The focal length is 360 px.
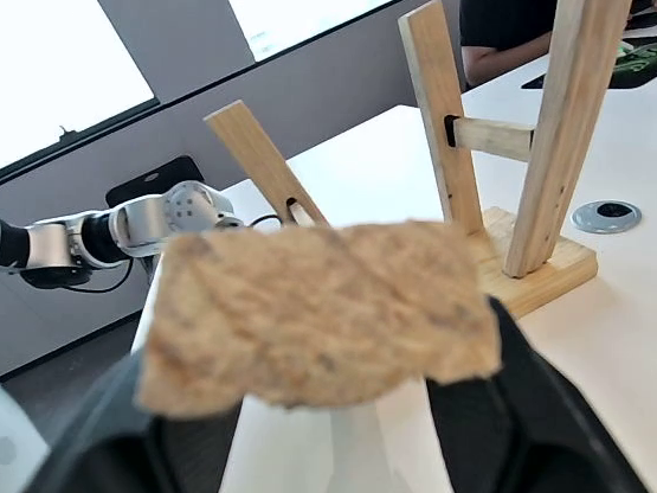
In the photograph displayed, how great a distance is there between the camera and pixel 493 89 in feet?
2.804

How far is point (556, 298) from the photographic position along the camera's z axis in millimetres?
305

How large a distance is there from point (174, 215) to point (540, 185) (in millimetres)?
325

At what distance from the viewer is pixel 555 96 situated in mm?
188

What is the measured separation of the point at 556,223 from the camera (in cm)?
26.0

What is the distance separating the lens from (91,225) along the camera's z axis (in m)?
0.410

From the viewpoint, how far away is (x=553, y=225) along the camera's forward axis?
262 mm

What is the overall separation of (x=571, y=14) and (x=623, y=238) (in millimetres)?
256

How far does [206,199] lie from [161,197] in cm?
5.0

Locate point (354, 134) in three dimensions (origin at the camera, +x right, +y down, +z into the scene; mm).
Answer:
(66, -285, 948)

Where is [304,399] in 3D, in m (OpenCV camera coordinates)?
(-0.004, 0.026, 0.059)

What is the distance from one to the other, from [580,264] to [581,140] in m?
0.138

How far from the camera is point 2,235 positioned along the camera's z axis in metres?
0.384

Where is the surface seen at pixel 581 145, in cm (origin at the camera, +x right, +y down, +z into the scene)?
(14.2, -5.6, 20.8)

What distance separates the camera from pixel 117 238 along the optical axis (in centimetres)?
38.8

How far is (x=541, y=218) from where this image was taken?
24.7 cm
